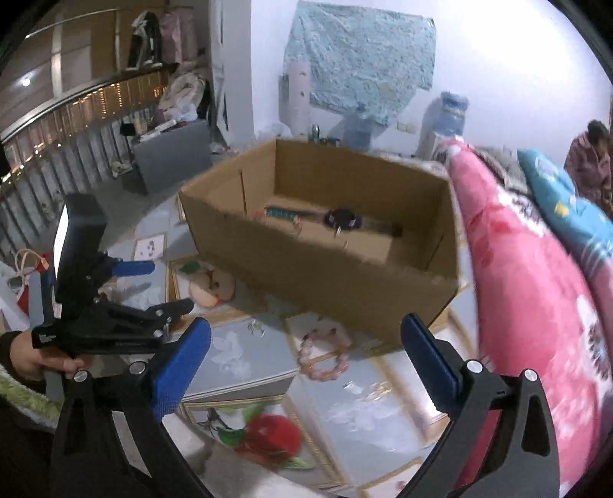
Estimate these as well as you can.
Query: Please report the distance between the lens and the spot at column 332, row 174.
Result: Close to 374 mm.
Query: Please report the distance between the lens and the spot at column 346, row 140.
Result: Close to 2036 mm.
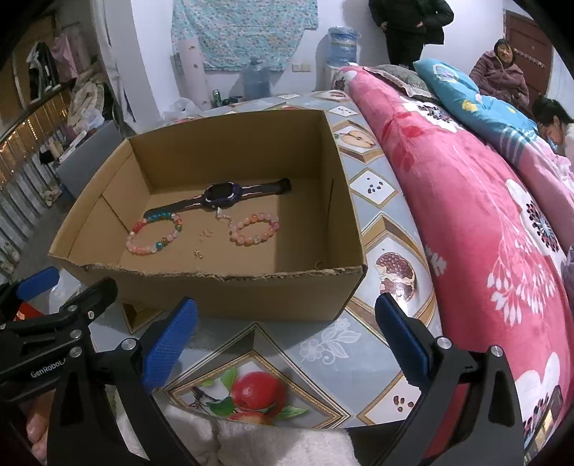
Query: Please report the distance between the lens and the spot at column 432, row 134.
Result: Close to 352 mm.
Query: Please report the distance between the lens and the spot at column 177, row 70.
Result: Close to 1444 mm.
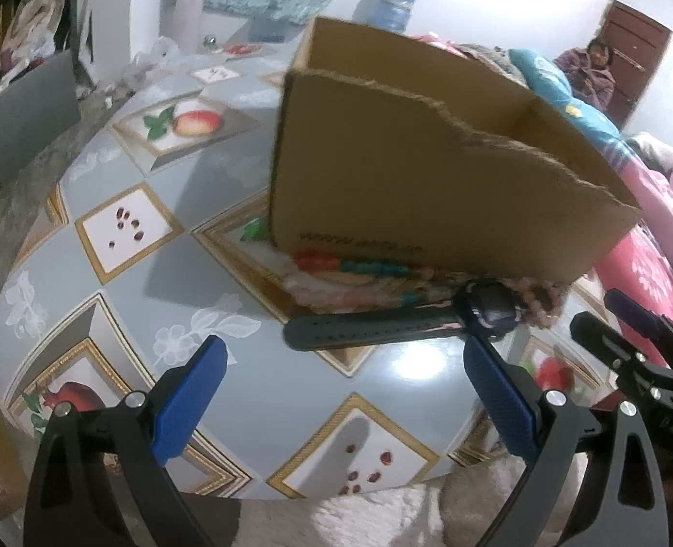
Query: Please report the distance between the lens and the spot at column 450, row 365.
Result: Close to 167 mm.
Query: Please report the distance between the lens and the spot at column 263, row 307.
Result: Close to 163 mm.
